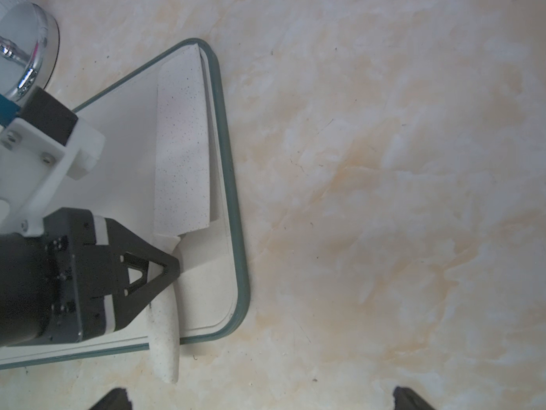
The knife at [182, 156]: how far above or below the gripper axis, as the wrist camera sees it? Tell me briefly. 37 mm up in the tool frame.
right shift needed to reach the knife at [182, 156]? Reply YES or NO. NO
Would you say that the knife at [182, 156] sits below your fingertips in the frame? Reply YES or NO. NO.
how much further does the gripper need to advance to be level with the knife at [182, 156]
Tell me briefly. 196 mm from the fingertips.
